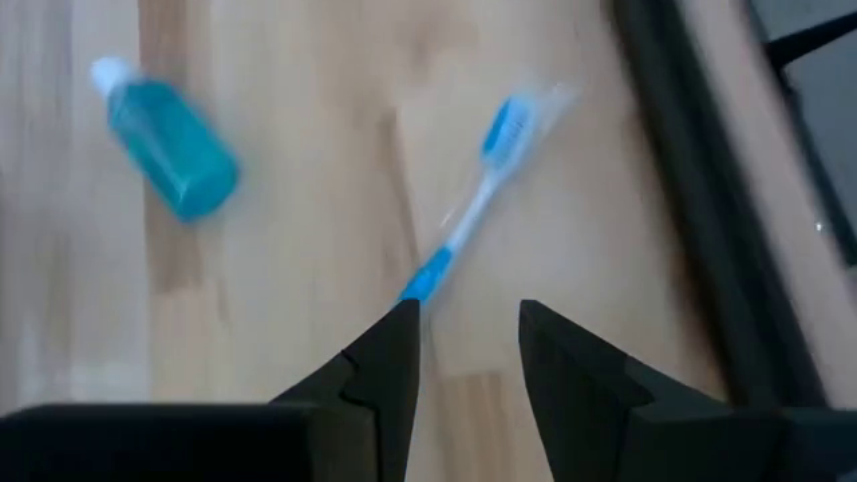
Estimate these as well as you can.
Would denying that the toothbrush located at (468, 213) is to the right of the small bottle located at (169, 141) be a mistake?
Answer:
yes
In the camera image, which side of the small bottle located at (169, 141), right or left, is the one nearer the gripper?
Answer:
right
